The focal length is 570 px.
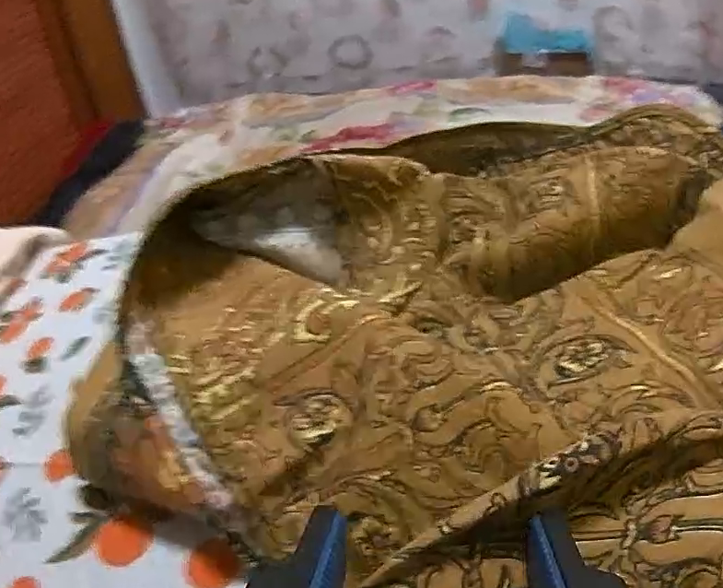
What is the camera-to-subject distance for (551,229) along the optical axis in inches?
7.98

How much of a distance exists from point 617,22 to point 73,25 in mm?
1636

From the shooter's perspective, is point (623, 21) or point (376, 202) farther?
point (623, 21)

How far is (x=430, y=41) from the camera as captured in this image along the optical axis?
1878mm

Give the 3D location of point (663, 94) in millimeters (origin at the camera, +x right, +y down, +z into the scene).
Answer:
(665, -482, 1113)

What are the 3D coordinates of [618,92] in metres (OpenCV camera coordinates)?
(0.553, -0.470, 1.126)

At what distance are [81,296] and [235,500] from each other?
251mm

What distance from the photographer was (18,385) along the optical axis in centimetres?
29.8

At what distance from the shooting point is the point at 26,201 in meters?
1.064

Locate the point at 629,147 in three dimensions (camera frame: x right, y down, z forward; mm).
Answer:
(109, -65, 214)

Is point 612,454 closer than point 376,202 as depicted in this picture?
Yes

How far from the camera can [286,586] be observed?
85 millimetres

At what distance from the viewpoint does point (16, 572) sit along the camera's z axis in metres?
0.195

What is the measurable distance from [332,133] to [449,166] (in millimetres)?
1003

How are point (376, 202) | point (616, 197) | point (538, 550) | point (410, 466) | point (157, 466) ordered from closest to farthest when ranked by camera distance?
1. point (538, 550)
2. point (410, 466)
3. point (157, 466)
4. point (616, 197)
5. point (376, 202)

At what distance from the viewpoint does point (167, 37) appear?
6.669ft

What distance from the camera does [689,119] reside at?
0.213 metres

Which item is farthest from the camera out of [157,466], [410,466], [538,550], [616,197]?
[616,197]

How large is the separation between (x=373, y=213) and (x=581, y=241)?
0.085 metres

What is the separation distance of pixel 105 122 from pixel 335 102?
1.893ft

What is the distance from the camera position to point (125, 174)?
115.8cm

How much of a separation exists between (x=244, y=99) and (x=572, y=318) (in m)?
1.387

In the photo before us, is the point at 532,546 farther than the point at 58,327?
No
